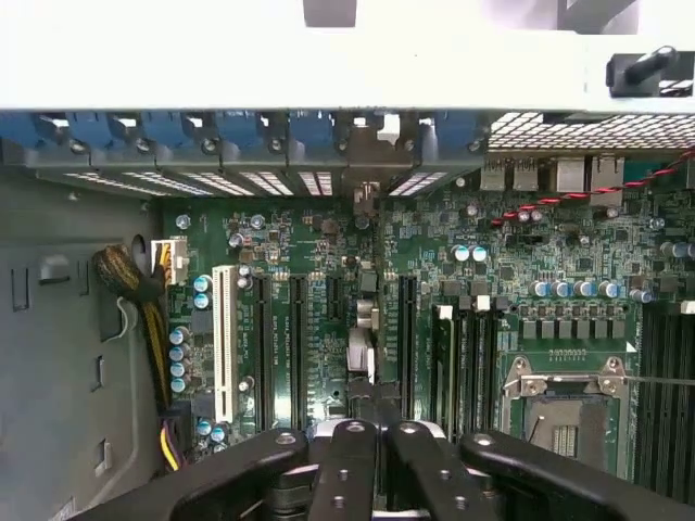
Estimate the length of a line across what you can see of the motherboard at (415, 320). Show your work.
Physical size ≈ 28.2 cm
Endpoints: (169, 308), (657, 332)
Apparent size = √((657 - 169)² + (332 - 308)²) = 489 px
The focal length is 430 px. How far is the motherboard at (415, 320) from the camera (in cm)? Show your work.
Distance from the camera = focal length × physical size / apparent size = 430 × 28.2 / 489 = 24.8 cm
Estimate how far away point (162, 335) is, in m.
0.231
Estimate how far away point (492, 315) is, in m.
0.238
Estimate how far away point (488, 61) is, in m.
0.090
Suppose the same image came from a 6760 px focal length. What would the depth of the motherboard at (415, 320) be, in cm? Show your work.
Distance from the camera = focal length × physical size / apparent size = 6760 × 28.2 / 489 = 389.8 cm
